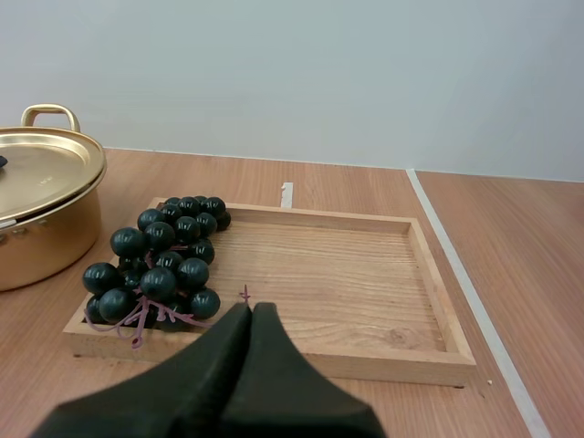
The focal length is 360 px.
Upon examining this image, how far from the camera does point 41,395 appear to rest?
211 mm

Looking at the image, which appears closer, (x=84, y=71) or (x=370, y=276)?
(x=370, y=276)

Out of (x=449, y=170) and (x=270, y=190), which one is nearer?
(x=270, y=190)

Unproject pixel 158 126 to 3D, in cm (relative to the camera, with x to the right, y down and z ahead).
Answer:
(-17.8, -12.6, 46.2)

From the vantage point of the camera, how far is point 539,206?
428 millimetres

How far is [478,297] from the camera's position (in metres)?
0.300

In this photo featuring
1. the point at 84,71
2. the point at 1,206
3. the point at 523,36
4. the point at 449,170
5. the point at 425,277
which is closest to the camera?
the point at 1,206

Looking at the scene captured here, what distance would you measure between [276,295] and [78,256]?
0.174 meters

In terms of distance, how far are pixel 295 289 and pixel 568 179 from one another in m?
0.446

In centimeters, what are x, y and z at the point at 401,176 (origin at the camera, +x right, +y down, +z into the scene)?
(14.1, -6.1, 46.7)

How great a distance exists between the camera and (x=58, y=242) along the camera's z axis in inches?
10.62

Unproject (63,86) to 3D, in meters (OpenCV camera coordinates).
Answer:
(-0.287, -0.170, 0.435)

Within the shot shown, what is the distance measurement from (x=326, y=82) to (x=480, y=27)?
0.577ft

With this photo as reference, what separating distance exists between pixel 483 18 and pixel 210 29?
0.976ft

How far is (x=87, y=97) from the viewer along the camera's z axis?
442 millimetres

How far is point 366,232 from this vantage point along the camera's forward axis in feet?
1.139

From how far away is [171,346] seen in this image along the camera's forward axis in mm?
221

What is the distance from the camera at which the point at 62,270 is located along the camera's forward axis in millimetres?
293

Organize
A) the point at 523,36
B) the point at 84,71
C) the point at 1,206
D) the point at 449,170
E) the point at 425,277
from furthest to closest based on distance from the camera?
the point at 449,170
the point at 84,71
the point at 523,36
the point at 425,277
the point at 1,206

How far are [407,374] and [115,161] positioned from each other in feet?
1.364

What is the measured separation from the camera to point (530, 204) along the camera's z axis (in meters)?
0.429

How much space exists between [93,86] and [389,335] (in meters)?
0.442

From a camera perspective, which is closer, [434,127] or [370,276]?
[370,276]
